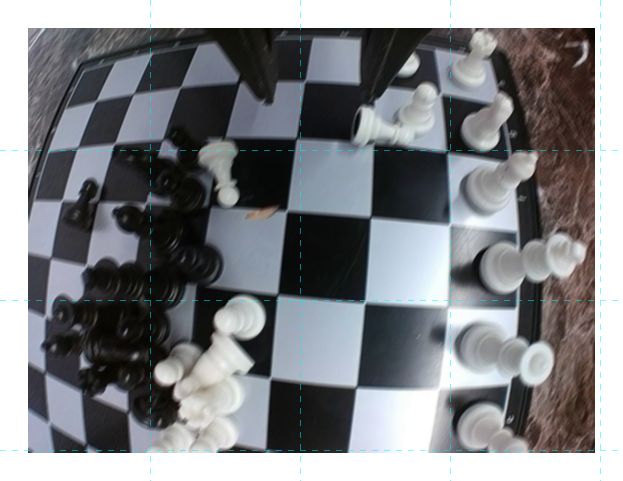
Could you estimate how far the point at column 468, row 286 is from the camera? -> Roughly 0.105 m.
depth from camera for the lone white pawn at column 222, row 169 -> Roughly 0.109 m.
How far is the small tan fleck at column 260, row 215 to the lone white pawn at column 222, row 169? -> Roughly 0.023 m.
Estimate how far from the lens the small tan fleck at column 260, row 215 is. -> Roughly 0.114 m.
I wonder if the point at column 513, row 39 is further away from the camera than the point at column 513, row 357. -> Yes.
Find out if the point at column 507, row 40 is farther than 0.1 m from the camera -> Yes.
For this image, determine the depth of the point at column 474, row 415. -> Roughly 0.090 m.
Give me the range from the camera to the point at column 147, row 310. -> Roughly 0.104 m.
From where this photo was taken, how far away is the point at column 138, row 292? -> Roughly 0.085 m.
